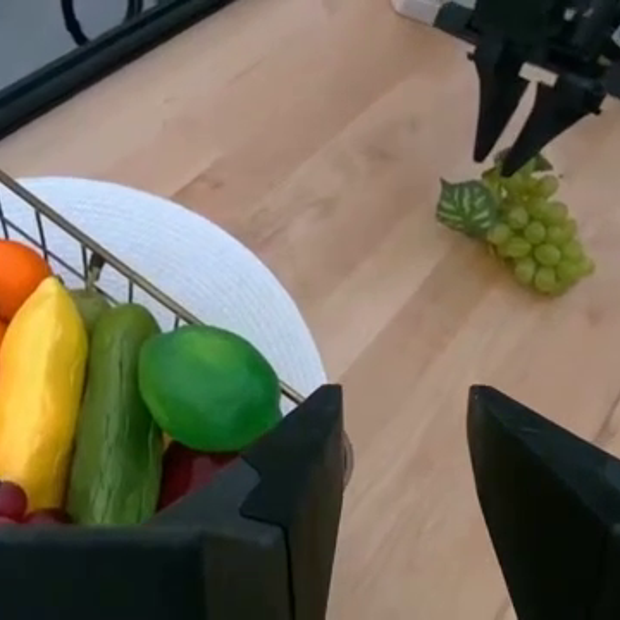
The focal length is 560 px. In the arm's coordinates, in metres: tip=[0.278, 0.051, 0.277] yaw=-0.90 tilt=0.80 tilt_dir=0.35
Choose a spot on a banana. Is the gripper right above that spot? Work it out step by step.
Banana: at (30, 405)
Spot straight below the gripper: (236, 510)
Offset right in the image ≈ -0.104 m
Offset up in the image ≈ 0.033 m
Image right, in the arm's axes = (cos(yaw), sin(yaw)) = (cos(-0.90), sin(-0.90)) = (0.622, -0.783)
Image up, in the arm's axes = (-sin(yaw), cos(yaw)) = (0.783, 0.622)
Move = offset right × image right + offset up × image up = -0.104 × (0.622, -0.783) + 0.033 × (0.783, 0.622) = (-0.039, 0.102) m
Target = tip + move = (0.278, 0.051) + (-0.039, 0.102) = (0.239, 0.153) m
Length of the move = √((-0.039)² + 0.102²) = 0.109 m
Lined up (within 0.02 m)? 0.109 ≥ 0.02, so no
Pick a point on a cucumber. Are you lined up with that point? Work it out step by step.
Cucumber: at (116, 433)
Spot straight below the gripper: (236, 510)
Offset right in the image ≈ -0.067 m
Offset up in the image ≈ 0.023 m
Image right, in the arm's axes = (cos(yaw), sin(yaw)) = (cos(-0.90), sin(-0.90)) = (0.622, -0.783)
Image up, in the arm's axes = (-sin(yaw), cos(yaw)) = (0.783, 0.622)
Move = offset right × image right + offset up × image up = -0.067 × (0.622, -0.783) + 0.023 × (0.783, 0.622) = (-0.024, 0.067) m
Target = tip + move = (0.278, 0.051) + (-0.024, 0.067) = (0.254, 0.118) m
Length of the move = √((-0.024)² + 0.067²) = 0.071 m
Lined up (within 0.02 m)? 0.071 ≥ 0.02, so no
